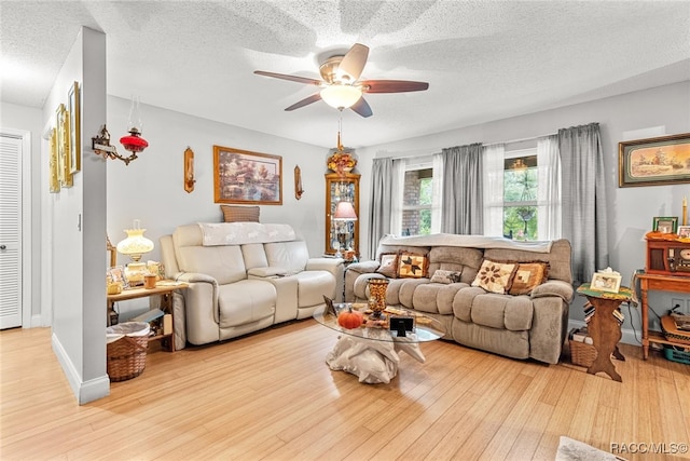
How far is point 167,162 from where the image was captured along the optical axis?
3836 millimetres

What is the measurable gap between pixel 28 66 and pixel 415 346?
3.86 m

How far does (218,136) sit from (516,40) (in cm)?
347

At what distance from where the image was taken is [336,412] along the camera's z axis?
6.79 ft

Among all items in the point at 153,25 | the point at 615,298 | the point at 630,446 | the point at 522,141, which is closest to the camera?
the point at 630,446

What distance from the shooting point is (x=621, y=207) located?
3.35 meters

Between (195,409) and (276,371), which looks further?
(276,371)

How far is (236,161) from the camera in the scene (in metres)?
4.48

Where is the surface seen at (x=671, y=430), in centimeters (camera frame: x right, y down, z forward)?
(188, 115, 191)

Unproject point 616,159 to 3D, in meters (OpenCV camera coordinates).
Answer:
(2.77, -0.73, 3.38)

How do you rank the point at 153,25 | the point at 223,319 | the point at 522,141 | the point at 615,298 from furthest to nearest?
1. the point at 522,141
2. the point at 223,319
3. the point at 615,298
4. the point at 153,25

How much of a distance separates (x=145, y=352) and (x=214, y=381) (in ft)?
1.99

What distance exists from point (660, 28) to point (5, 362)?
5.52m

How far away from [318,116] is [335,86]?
5.49ft

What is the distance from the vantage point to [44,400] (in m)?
2.20

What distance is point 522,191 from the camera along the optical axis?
407 centimetres

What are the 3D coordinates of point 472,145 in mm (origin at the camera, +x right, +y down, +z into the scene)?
(1669, -1113, 4320)

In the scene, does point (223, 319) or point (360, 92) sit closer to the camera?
point (360, 92)

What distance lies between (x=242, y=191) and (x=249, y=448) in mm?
3396

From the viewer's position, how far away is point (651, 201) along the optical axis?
3.19 meters

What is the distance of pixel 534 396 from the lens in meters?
2.29

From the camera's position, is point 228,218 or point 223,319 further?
point 228,218

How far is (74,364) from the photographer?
2.35 metres
